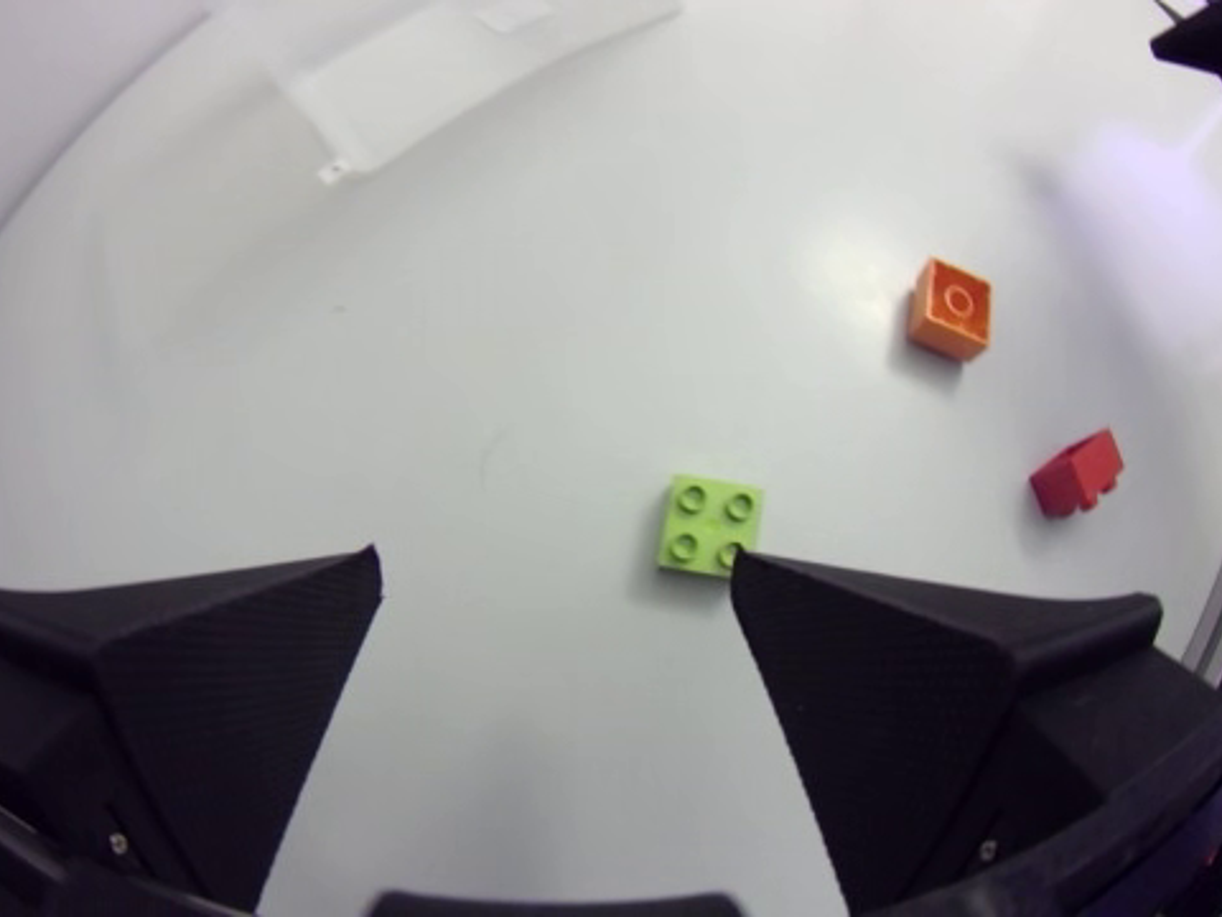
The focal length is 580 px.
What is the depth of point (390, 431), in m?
0.231
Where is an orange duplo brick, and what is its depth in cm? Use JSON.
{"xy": [948, 322], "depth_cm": 19.2}
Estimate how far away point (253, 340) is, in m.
0.258
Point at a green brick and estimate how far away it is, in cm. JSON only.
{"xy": [711, 518], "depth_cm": 18.4}
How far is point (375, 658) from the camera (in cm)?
20.4
